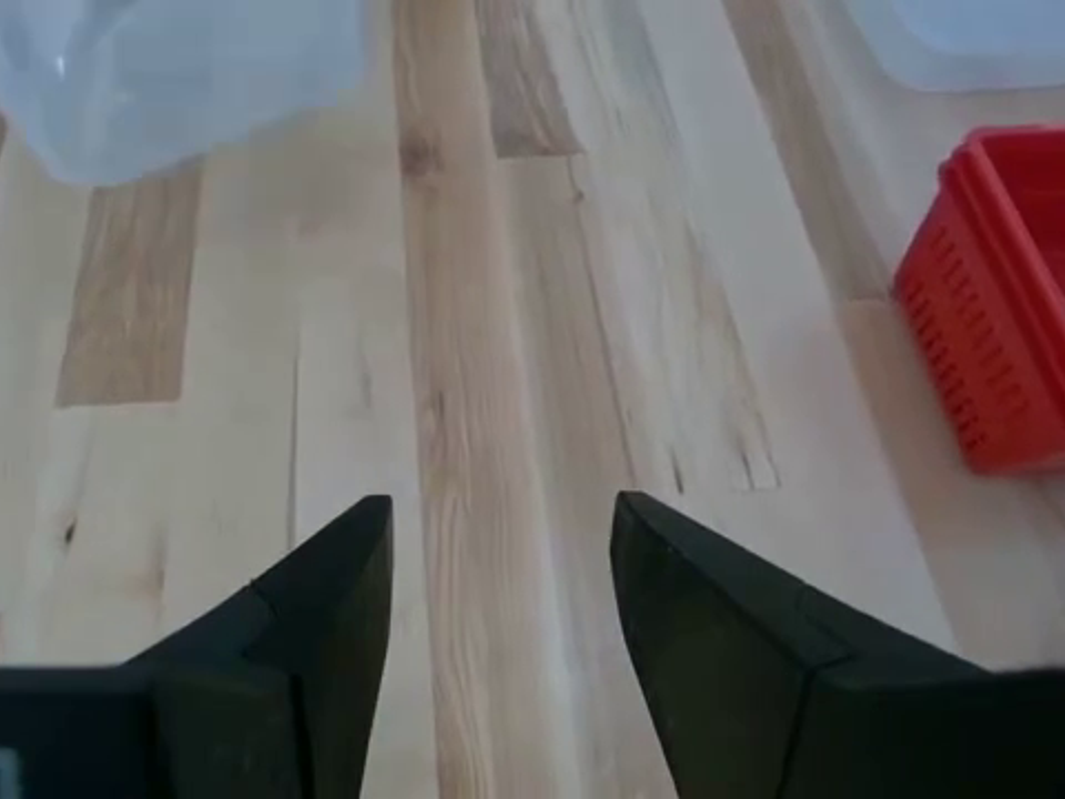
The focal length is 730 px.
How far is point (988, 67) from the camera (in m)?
0.36
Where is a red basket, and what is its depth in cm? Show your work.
Pixel: (1015, 280)
Opposite edges: (1016, 129), (1016, 471)
Apparent span = 471 − 129 = 342 px
Actual span ≈ 11.6 cm
Distance from the camera = focal length × actual span ÷ apparent span = 730 × 11.6 ÷ 342 = 24.8 cm
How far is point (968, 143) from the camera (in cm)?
24.1
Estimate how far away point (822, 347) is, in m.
0.29
